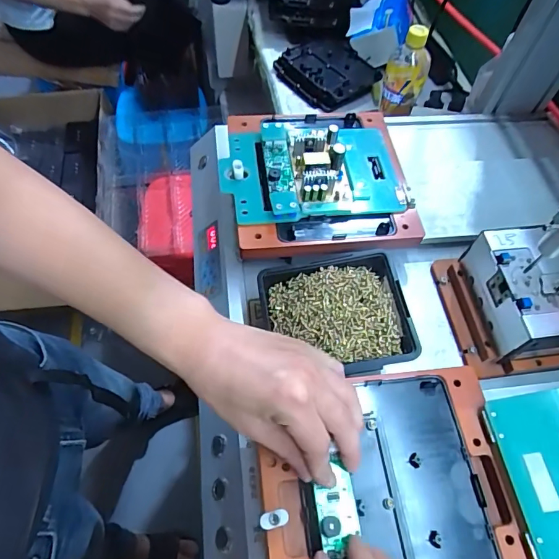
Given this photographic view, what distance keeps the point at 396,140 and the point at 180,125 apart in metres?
0.829

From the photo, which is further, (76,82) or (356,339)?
(76,82)

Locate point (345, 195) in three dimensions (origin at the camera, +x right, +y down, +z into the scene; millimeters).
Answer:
(73, -92, 471)

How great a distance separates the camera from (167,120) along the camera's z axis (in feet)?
4.112

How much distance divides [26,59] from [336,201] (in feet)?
4.400

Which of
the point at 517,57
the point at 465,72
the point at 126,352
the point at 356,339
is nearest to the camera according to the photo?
the point at 356,339

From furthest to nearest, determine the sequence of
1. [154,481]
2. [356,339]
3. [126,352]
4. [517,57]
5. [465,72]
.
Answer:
[126,352] → [154,481] → [465,72] → [517,57] → [356,339]

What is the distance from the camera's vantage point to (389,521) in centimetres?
32.8

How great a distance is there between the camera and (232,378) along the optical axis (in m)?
0.297

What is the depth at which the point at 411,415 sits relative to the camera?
36.7 cm

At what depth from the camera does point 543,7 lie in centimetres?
52.6

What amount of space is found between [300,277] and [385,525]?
229 millimetres

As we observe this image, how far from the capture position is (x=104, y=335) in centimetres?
137.3

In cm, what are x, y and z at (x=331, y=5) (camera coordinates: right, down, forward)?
(11.2, -58.8, 92.5)

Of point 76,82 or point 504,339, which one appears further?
point 76,82

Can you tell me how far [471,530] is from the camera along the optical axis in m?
0.324

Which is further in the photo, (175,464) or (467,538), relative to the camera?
(175,464)

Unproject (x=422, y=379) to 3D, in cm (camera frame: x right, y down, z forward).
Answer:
(12.6, 8.8, 37.9)

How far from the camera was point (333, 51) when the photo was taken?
916 mm

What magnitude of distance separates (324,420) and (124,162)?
114.0cm

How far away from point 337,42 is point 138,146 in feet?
2.040

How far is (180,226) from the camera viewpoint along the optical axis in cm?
109.9

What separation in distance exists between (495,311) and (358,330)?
147 mm
